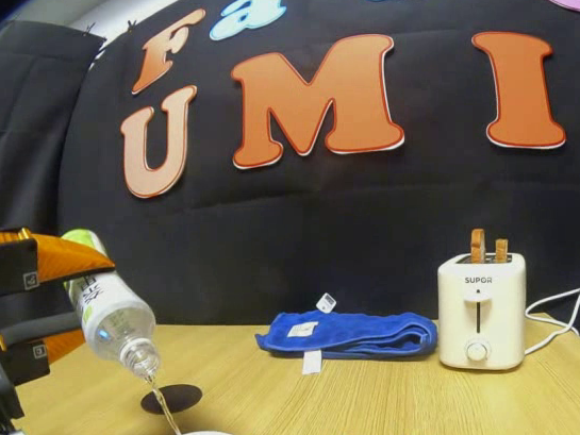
Question: depth of the point at <387, 96>
Answer: 605 millimetres

Question: depth of the point at <413, 228>
Answer: 593 millimetres

Question: depth of the point at <459, 230>
Answer: 556 millimetres

Question: depth of the point at <174, 287>
Answer: 837 millimetres

Question: depth of the point at <471, 205>
Answer: 544 millimetres

